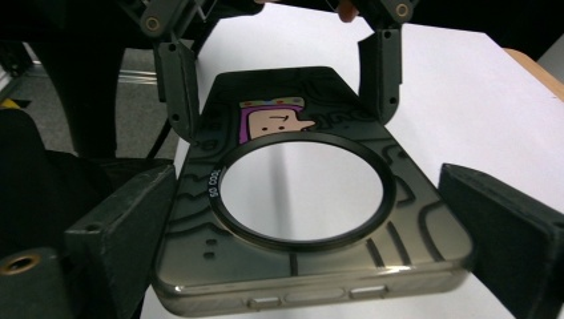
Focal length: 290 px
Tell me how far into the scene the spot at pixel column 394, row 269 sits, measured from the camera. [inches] Around 2.7 inches.
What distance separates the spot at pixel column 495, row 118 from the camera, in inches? Around 13.8 inches.
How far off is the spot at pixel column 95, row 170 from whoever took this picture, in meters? Around 0.323 meters.
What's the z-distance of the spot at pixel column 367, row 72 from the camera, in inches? Around 5.1 inches.
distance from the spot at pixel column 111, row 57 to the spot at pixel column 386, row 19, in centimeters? Around 35.0 centimeters.
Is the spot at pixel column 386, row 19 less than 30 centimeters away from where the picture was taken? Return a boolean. True
